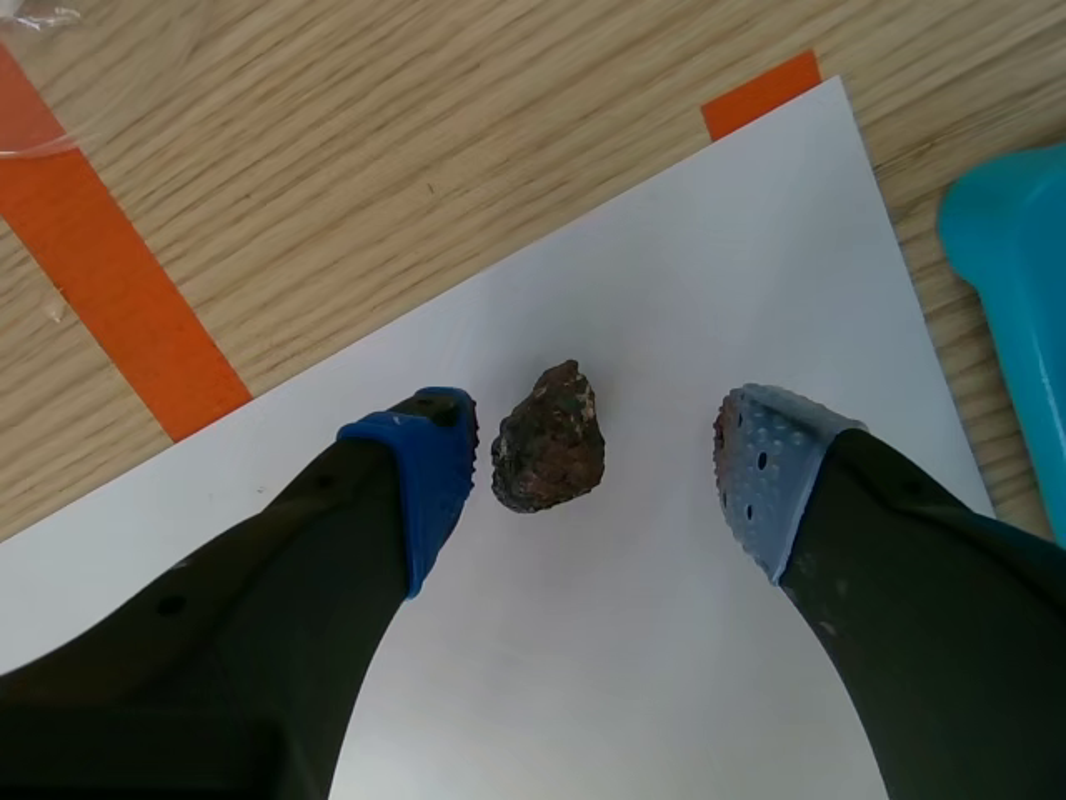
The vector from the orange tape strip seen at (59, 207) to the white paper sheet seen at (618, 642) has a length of 5.4 inches.
